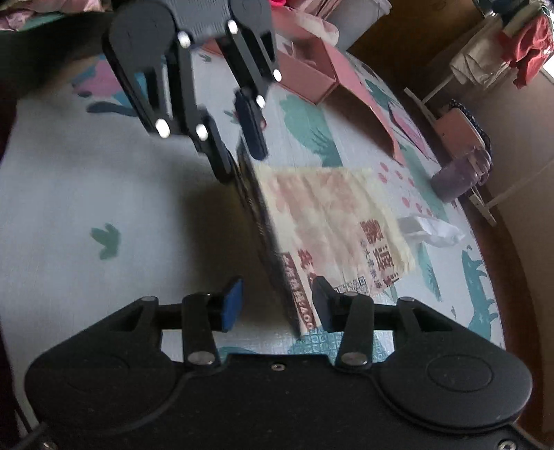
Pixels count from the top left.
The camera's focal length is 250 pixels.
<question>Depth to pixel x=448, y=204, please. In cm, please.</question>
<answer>That's 61.7 cm.</answer>
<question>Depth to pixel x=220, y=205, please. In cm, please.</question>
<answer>That's 20.9 cm.</answer>
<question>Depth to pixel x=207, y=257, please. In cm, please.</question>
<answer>That's 18.0 cm.</answer>
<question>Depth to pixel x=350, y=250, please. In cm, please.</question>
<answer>That's 24.6 cm.</answer>
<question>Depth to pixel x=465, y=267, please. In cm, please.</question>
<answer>That's 48.0 cm.</answer>
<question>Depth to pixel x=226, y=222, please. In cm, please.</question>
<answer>That's 20.4 cm.</answer>
